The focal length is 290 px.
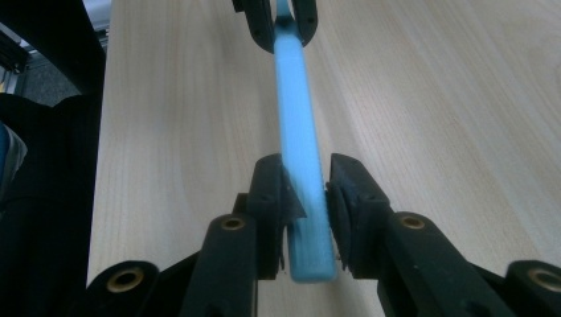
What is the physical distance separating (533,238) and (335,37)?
14.0cm

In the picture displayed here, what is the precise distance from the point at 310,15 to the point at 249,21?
0.085ft

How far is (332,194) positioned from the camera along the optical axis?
83 millimetres

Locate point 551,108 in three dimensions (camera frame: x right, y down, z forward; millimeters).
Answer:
(131, -24, 138)

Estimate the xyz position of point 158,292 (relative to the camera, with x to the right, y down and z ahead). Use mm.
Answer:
(-24, 26, 56)

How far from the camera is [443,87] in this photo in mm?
150

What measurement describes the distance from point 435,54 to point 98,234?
0.662 feet

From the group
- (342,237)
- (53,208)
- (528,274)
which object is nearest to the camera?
(528,274)

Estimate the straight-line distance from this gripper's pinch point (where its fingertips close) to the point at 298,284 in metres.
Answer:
0.047

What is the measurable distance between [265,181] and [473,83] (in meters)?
0.135

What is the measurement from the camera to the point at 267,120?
0.156 meters

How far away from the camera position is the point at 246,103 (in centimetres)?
16.2

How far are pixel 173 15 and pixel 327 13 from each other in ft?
0.354

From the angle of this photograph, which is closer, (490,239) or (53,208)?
(490,239)

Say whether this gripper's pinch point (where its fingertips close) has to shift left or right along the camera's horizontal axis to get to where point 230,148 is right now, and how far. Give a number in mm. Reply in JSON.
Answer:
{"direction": "left", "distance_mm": 35}

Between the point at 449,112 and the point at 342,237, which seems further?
the point at 449,112

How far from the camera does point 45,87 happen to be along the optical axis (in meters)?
0.832

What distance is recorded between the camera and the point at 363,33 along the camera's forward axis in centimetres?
17.3

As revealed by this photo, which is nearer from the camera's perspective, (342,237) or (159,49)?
(342,237)

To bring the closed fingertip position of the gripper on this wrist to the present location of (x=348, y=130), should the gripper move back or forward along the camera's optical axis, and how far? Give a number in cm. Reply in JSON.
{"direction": "forward", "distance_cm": 3.5}

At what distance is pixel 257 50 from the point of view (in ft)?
0.585

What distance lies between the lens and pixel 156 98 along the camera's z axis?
0.566 feet

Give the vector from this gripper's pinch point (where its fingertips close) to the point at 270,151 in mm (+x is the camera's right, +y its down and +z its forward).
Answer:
(-14, -10, 36)

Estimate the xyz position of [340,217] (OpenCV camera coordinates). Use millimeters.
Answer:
(16, 16, 77)

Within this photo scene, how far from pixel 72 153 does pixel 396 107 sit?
257 millimetres

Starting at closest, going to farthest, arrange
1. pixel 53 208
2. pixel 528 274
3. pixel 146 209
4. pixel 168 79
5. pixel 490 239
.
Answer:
pixel 528 274 → pixel 490 239 → pixel 146 209 → pixel 168 79 → pixel 53 208

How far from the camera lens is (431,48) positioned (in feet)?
0.532
